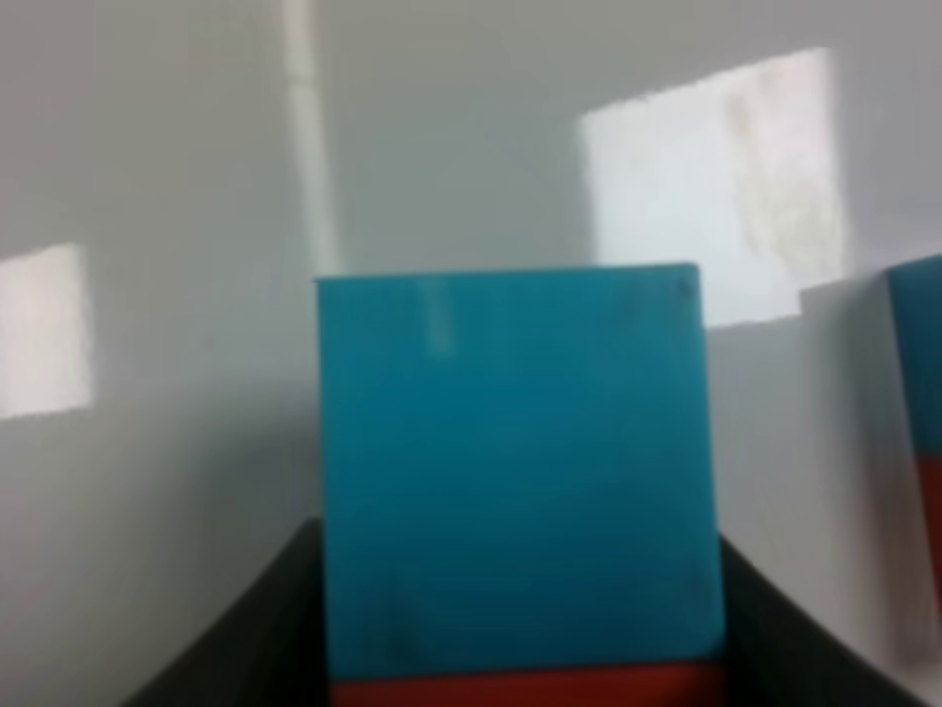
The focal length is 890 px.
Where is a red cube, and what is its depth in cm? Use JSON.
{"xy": [530, 687], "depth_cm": 10.2}
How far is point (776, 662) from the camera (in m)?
0.10
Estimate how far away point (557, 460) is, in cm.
10.4
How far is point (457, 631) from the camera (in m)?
0.10
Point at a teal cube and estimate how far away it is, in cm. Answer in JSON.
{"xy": [515, 472], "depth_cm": 10.4}
